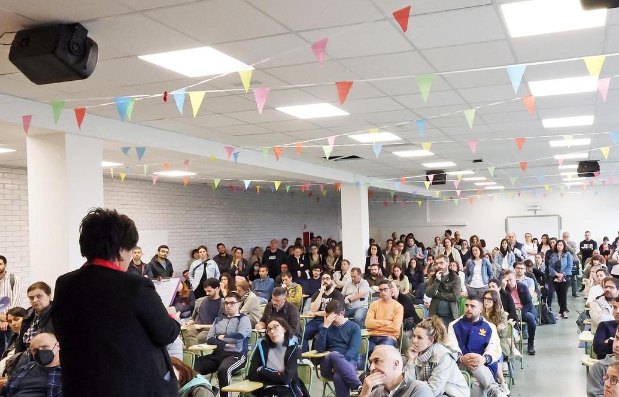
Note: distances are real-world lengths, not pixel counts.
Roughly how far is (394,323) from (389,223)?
15999 mm

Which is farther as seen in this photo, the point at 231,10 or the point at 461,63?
the point at 461,63

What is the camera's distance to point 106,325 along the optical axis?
2037 millimetres

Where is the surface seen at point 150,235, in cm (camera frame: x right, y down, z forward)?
(-336, 84, 1284)

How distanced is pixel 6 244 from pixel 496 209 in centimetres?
1492

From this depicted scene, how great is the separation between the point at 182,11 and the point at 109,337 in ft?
7.24

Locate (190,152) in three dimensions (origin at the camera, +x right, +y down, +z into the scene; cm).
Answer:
(-155, -60, 793)

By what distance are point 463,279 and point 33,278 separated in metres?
5.28

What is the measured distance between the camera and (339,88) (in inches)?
177

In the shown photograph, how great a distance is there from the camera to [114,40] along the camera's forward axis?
4.08m

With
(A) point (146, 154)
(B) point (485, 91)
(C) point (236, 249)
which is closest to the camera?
(B) point (485, 91)

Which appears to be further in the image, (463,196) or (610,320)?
(463,196)

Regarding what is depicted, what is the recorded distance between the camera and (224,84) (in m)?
5.10

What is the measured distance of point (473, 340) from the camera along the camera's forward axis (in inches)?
189

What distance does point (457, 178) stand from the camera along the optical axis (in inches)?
540

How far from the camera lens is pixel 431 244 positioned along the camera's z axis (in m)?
20.7

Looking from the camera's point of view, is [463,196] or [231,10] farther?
[463,196]

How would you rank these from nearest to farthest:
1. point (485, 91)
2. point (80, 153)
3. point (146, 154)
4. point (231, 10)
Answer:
point (231, 10)
point (485, 91)
point (80, 153)
point (146, 154)

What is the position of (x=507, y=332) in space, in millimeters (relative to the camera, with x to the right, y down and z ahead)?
(2199, 1488, 5785)

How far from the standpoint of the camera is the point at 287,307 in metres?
5.11

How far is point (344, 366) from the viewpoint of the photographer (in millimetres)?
4851

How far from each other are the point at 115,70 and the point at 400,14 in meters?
2.56

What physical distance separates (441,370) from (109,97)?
3.95 metres
